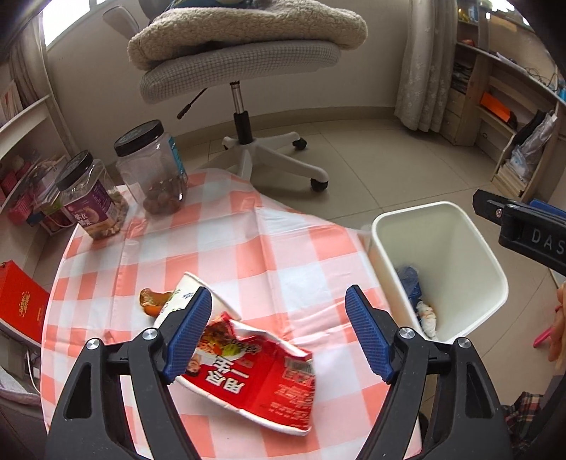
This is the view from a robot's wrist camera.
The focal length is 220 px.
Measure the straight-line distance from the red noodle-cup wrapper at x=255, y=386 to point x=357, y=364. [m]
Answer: Taking depth into account, the red noodle-cup wrapper at x=255, y=386 and point x=357, y=364 are 0.110 metres apart.
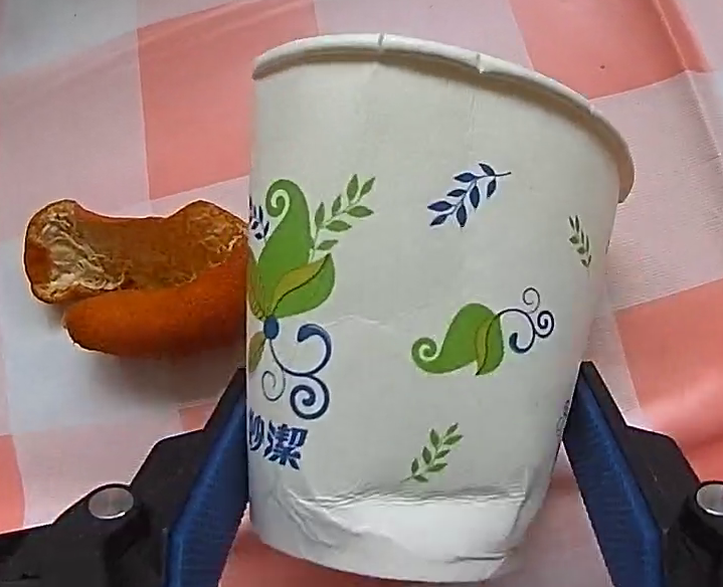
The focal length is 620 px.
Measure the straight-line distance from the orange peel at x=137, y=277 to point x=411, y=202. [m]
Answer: Taking depth into account, the orange peel at x=137, y=277 and point x=411, y=202 are 0.093 metres apart.
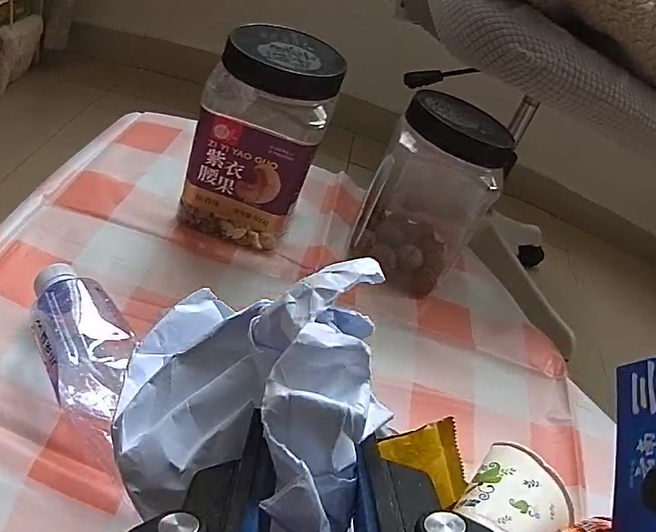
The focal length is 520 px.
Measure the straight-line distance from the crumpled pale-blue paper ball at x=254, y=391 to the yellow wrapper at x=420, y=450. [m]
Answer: Taking depth into account, the crumpled pale-blue paper ball at x=254, y=391 and the yellow wrapper at x=420, y=450 are 0.191 metres apart.
